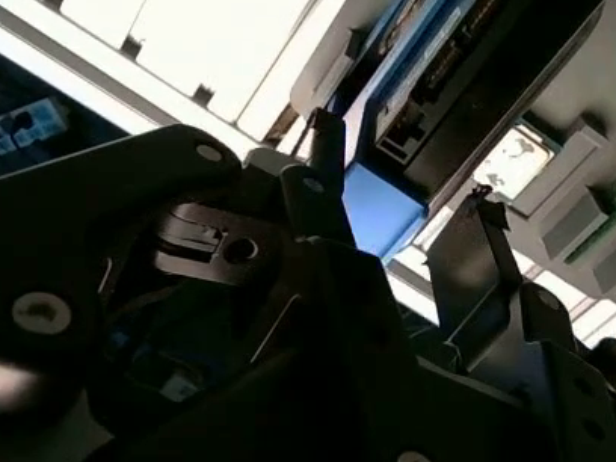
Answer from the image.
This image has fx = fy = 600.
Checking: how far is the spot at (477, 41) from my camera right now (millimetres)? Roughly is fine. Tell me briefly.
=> Somewhere near 119mm.
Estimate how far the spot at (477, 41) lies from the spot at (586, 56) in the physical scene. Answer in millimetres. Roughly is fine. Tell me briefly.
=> Roughly 168mm.
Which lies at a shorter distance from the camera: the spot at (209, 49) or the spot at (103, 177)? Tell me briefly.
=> That's the spot at (103, 177).
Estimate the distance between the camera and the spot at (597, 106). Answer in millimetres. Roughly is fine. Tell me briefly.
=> Roughly 266mm from the viewpoint.
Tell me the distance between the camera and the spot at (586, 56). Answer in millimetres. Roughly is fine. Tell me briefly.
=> Close to 255mm.
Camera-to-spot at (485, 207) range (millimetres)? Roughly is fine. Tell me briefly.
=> 144mm from the camera.
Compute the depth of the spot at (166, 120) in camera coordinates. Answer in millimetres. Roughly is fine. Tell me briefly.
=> Maybe 309mm.
